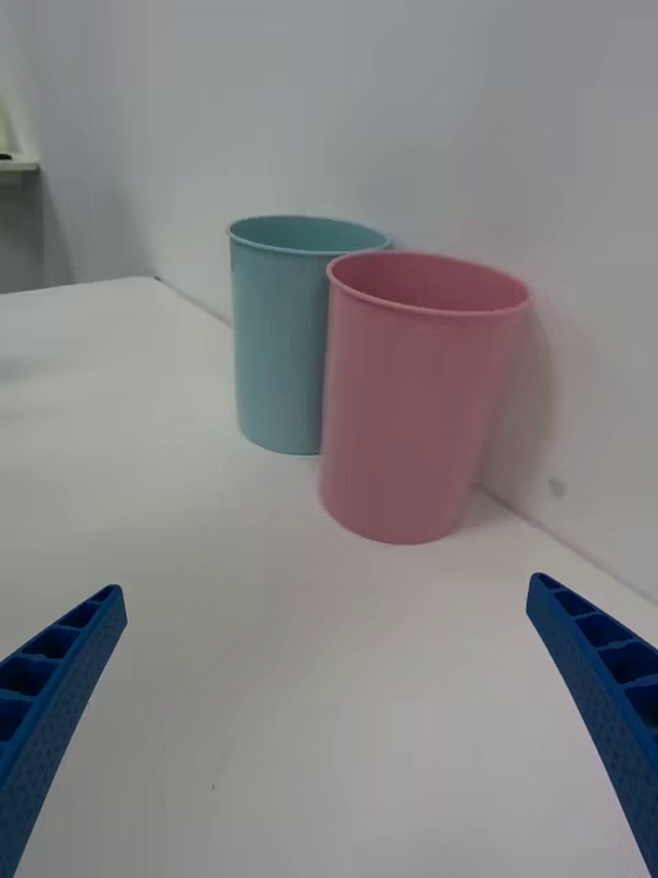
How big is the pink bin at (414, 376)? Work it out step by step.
True span: about 26.5 cm
Edge pixels: (418, 542), (429, 255)
Span in pixels = sqrt((429 - 418)^2 + (542 - 255)^2) = 287 px
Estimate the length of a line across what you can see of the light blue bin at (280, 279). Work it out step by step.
True span: about 26.7 cm
Edge pixels: (309, 217), (309, 453)
Span in pixels = 453 - 217 = 236 px
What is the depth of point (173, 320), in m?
0.898
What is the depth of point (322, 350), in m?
0.528
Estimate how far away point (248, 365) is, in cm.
57.0
